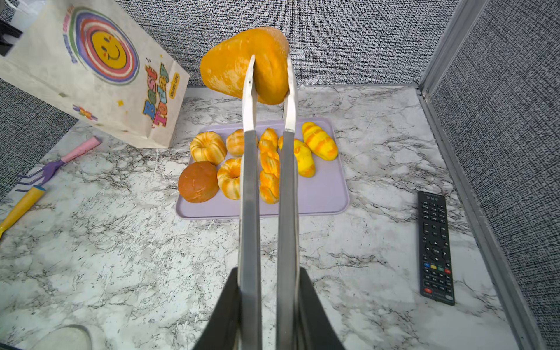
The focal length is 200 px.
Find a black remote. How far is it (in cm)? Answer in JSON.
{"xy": [435, 246], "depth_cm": 33.3}
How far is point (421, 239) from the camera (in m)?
0.343
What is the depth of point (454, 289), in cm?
31.2
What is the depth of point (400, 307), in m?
0.307
